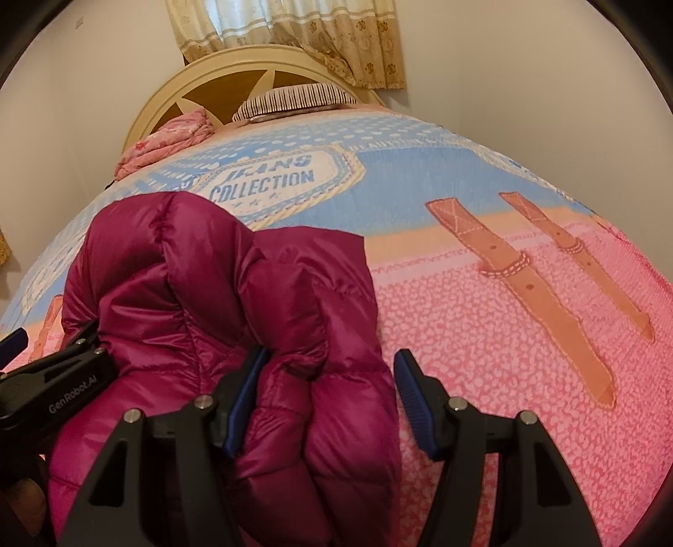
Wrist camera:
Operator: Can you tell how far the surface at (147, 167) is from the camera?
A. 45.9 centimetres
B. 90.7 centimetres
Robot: B
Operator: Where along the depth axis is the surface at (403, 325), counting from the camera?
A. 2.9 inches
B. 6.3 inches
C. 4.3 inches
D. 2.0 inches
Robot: B
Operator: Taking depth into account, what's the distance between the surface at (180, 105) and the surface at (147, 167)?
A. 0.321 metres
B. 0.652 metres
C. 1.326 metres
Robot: B
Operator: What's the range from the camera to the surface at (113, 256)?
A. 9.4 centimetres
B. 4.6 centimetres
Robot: A
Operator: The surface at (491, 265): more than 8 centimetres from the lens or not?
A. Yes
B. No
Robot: A
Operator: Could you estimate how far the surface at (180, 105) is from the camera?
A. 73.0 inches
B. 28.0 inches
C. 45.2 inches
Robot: C
